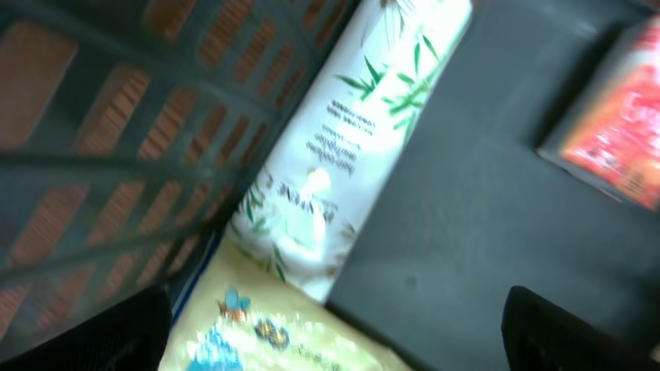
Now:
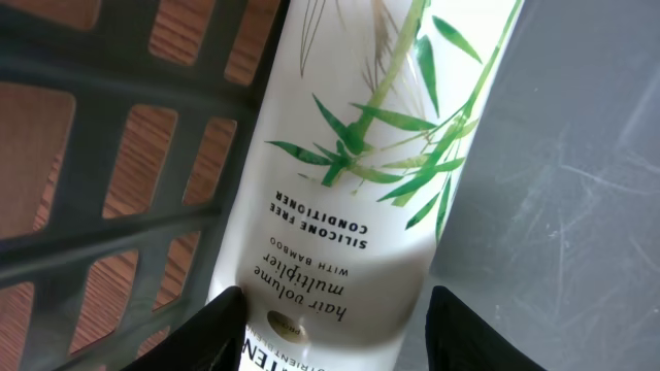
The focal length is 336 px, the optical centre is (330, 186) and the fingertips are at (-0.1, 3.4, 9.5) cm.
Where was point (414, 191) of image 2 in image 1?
[399, 111]
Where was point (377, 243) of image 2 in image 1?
[378, 134]
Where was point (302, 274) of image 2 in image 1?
[337, 145]
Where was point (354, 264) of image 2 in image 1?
[364, 143]
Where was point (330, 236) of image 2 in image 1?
[357, 126]
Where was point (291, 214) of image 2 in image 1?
[339, 112]
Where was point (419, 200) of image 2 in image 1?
[400, 116]
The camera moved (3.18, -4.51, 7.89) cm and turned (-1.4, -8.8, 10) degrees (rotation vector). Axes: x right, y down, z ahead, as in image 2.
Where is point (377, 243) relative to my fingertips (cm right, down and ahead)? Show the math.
Same point in image 1: (378, 134)
Lens distortion: small
Corrected for the turn = (378, 134) rotated by (1.4, 8.8, -10) degrees = (421, 111)
Parallax in y = 111 - 243 = -132 px
Pixels from centre = 111 - 186 = -75 px
Depth = (focal length × move down - pixels from centre × move ahead) / parallax = (336 × (-4.51) - (-75) × 7.89) / (-132) = (-1515.36 - (-591.75)) / (-132) = -923.61 / (-132) = 7.0 cm
Right of the camera = (x - centre x) × depth / focal length = (377 - 330) × 7.0 / 336 = 1.0 cm
Down from the camera = (y - centre y) × depth / focal length = (243 - 186) × 7.0 / 336 = 1.2 cm
From the fingertips = (right, down, depth) - fingertips = (1.0, 1.2, 7.0) - (-0.1, 3.4, 9.5) = (1.1, -2.2, -2.5) cm
Between the fingers? no
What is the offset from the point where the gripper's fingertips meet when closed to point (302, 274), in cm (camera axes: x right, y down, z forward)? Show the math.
Same point in image 1: (337, 145)
Lens distortion: small
Corrected for the turn = (337, 145) rotated by (1.4, 8.8, -10) degrees = (381, 131)
Parallax in y = 131 - 274 = -143 px
Pixels from centre = 131 - 186 = -55 px
Depth = (focal length × move down - pixels from centre × move ahead) / parallax = (336 × (-4.51) - (-55) × 7.89) / (-143) = (-1515.36 - (-433.95)) / (-143) = -1081.41 / (-143) = 7.6 cm
Right of the camera = (x - centre x) × depth / focal length = (302 - 330) × 7.6 / 336 = -0.6 cm
Down from the camera = (y - centre y) × depth / focal length = (274 - 186) × 7.6 / 336 = 2.0 cm
From the fingertips = (right, down, depth) - fingertips = (-0.6, 2.0, 7.6) - (-0.1, 3.4, 9.5) = (-0.5, -1.4, -1.9) cm
Between the fingers? no
